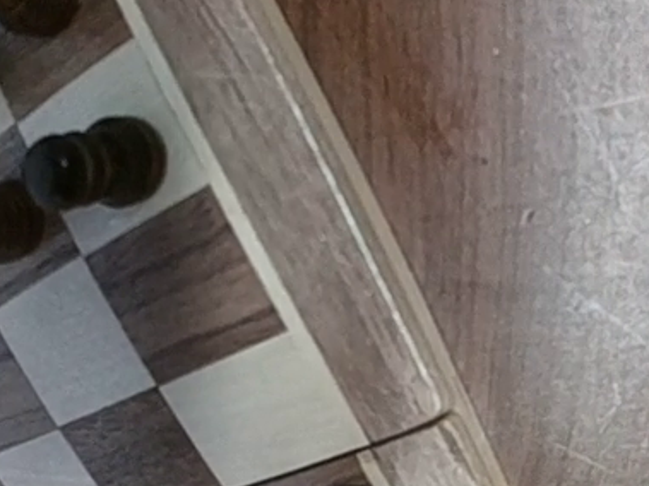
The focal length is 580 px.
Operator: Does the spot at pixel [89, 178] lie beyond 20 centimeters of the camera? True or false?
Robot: False.
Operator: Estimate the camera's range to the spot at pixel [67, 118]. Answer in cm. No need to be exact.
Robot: Roughly 10 centimeters.
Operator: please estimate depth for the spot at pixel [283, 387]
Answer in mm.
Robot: Roughly 105 millimeters.
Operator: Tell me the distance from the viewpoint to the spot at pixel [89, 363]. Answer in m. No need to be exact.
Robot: Roughly 0.11 meters.
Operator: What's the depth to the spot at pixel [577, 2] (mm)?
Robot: Roughly 105 millimeters.
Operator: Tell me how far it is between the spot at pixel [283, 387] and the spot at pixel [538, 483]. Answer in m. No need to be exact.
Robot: Roughly 0.08 meters.
